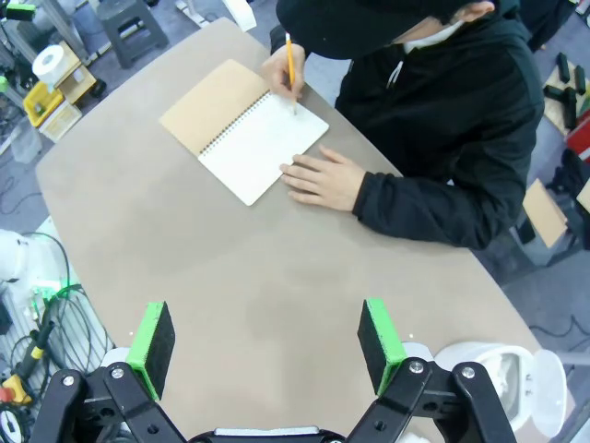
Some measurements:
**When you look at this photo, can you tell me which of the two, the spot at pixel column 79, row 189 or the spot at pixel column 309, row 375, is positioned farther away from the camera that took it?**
It's the spot at pixel column 79, row 189.

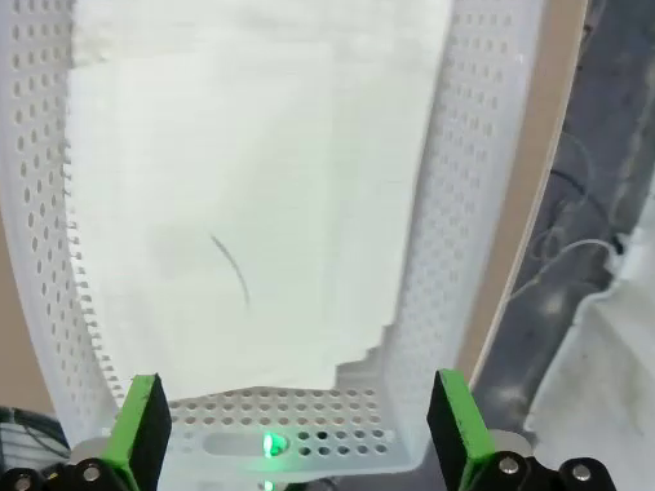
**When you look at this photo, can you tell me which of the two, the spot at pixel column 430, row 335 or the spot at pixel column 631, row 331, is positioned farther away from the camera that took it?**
It's the spot at pixel column 631, row 331.

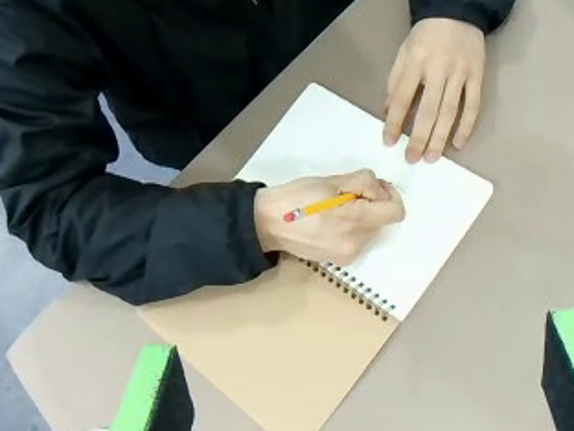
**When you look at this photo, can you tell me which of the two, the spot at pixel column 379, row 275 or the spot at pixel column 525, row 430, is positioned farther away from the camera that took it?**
It's the spot at pixel column 379, row 275.

